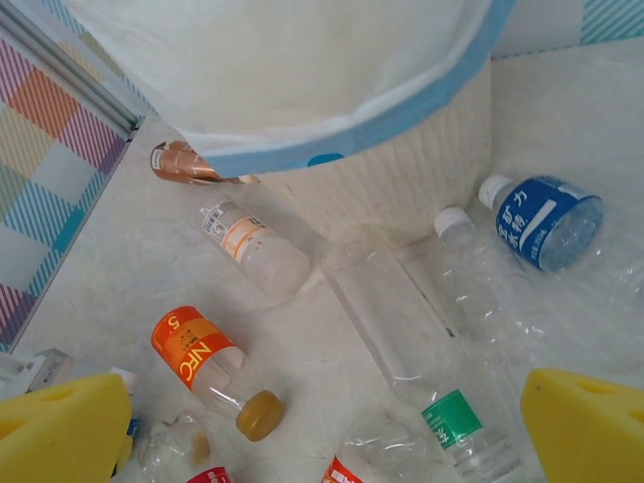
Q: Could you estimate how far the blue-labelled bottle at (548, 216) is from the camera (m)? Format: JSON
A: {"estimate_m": 0.279}
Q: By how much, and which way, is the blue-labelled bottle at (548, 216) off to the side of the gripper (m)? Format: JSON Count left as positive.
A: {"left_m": -0.162}
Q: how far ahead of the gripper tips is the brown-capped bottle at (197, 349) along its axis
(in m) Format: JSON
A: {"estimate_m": 0.217}
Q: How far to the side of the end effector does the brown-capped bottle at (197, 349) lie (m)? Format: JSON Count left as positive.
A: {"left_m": 0.114}
